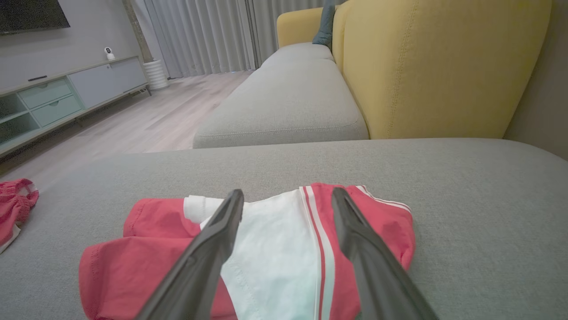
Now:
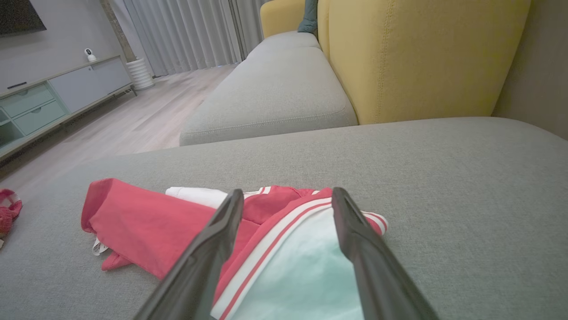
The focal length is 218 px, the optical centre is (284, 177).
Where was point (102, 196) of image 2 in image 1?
moved
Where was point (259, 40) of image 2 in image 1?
[273, 48]
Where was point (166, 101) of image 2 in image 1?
[179, 102]
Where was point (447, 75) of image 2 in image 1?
[460, 96]
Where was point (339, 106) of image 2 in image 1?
[352, 119]
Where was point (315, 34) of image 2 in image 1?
[329, 46]
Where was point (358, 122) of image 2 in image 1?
[370, 136]
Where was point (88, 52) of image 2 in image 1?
[108, 51]
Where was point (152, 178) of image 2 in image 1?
[168, 178]
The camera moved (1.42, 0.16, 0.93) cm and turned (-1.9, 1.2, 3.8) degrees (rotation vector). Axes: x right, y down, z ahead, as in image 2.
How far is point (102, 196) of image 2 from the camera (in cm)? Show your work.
Match in image 1: it moved, so can't triangulate
Depth ≈ 29.6 cm
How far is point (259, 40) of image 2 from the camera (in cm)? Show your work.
Match in image 1: (273, 48)
Lens distortion: small
With the camera's turn undone = (273, 48) rotated by (1.9, -1.2, -3.8) degrees = (259, 39)
Shift in y = 39 - 40 = -1 px, too small to triangulate
Depth ≈ 335.2 cm
